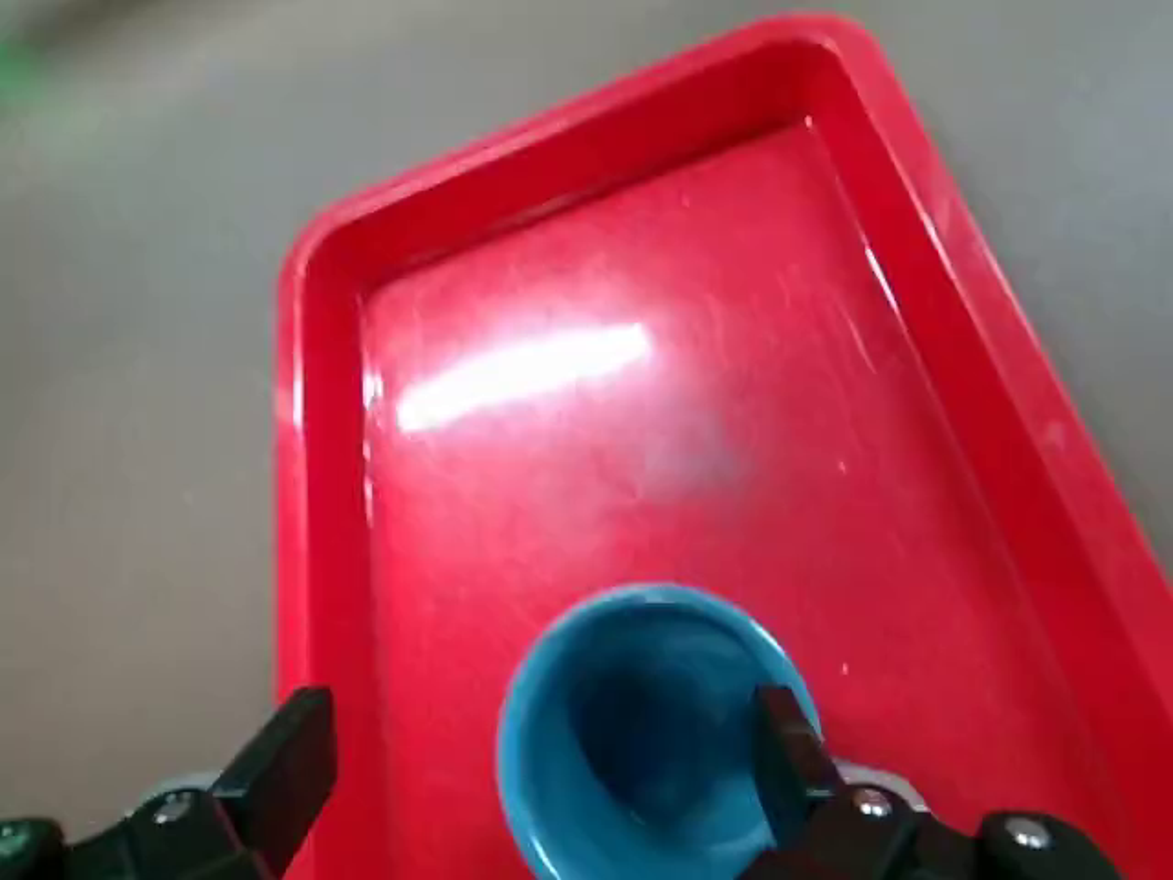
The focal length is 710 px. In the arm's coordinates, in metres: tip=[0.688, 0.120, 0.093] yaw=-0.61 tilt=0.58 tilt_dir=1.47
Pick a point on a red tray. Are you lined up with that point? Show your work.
Red tray: at (548, 440)
Where the gripper would land: (632, 702)
Error right in the image ~ -0.035 m
Error up in the image ~ 0.097 m
Image right, in the arm's axes = (cos(yaw), sin(yaw)) = (cos(-0.61), sin(-0.61)) = (0.820, -0.573)
Image up, in the arm's axes = (-sin(yaw), cos(yaw)) = (0.573, 0.820)
Move = error right * image right + error up * image up = -0.035 * (0.820, -0.573) + 0.097 * (0.573, 0.820) = (0.027, 0.100) m
New position = tip + move = (0.688, 0.120) + (0.027, 0.100) = (0.715, 0.220) m
Distance to move = sqrt(0.027**2 + 0.100**2) = 0.104 m
Lined up (within 0.02 m)? 0.104 >= 0.02, so no
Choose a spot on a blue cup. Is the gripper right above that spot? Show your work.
Blue cup: at (642, 743)
Where the gripper would land: (632, 702)
Error right in the image ~ 0.001 m
Error up in the image ~ -0.012 m
Image right, in the arm's axes = (cos(yaw), sin(yaw)) = (cos(-0.61), sin(-0.61)) = (0.820, -0.573)
Image up, in the arm's axes = (-sin(yaw), cos(yaw)) = (0.573, 0.820)
Move = error right * image right + error up * image up = 0.001 * (0.820, -0.573) + (-0.012) * (0.573, 0.820) = (-0.006, -0.010) m
New position = tip + move = (0.688, 0.120) + (-0.006, -0.010) = (0.682, 0.110) m
Distance to move = sqrt((-0.006)**2 + (-0.010)**2) = 0.012 m
Lined up (within 0.02 m)? 0.012 < 0.02, so yes
